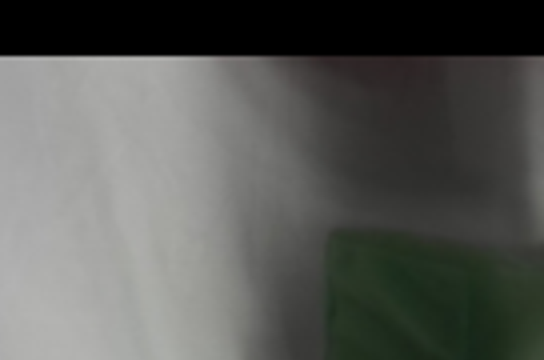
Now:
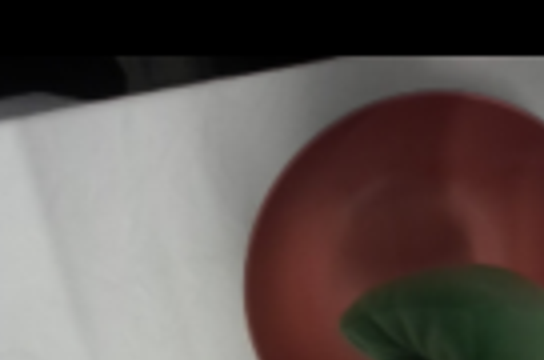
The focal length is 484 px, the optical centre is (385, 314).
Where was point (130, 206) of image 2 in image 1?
out of view
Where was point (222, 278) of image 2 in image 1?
out of view
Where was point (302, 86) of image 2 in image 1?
out of view
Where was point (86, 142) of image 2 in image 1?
out of view
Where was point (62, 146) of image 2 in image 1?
out of view
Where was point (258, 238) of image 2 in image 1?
out of view
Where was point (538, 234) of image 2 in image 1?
out of view
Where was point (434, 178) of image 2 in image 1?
out of view
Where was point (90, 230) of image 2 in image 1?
out of view
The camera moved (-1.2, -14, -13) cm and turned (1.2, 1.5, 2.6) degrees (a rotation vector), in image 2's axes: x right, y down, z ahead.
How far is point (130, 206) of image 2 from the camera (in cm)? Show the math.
Same point in image 1: out of view, so can't triangulate
Depth by eye ~ 26.3 cm
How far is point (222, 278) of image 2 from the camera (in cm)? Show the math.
Same point in image 1: out of view, so can't triangulate
Depth by eye ~ 27.4 cm
